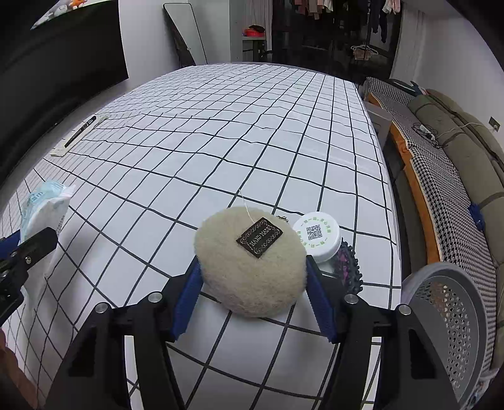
Q1. The white lid: which way does the white cloth @ x=220, y=142 have to move to get there, right or left?
A1. right

Q2. Is the black tag narrower than a width of 30 millimetres? Answer yes or no.
A2. Yes.

Q3. quick depth q: does the white lid need to go farther from the cam or closer to the cam to get to the white cloth @ x=220, y=142?
A3. farther

Q4. Toward the white cloth @ x=220, y=142 in the image: is the black tag moved up or down?
A4. up

Q5. Which direction in the image, down or up, should the white cloth @ x=220, y=142 be moved toward the white lid?
A5. down

Q6. Which way does the white cloth @ x=220, y=142 need to move relative to the camera to reach the black tag, farther or closer?
A6. closer

